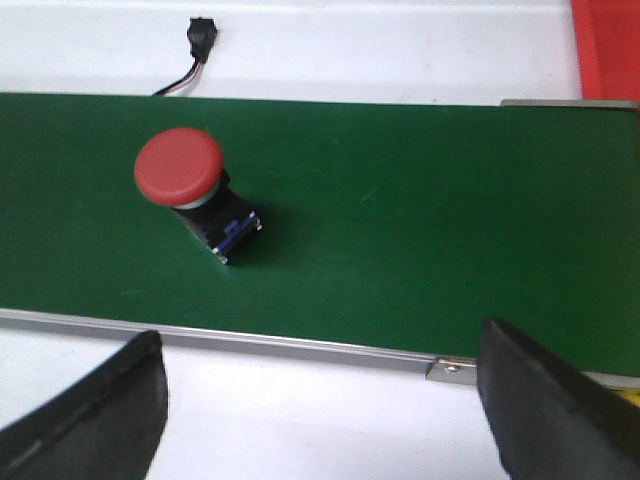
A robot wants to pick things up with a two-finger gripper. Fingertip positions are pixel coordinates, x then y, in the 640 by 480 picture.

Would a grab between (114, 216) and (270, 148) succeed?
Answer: Yes

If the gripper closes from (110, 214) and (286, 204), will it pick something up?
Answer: Yes

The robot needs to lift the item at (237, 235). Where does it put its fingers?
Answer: [[142, 231], [251, 159]]

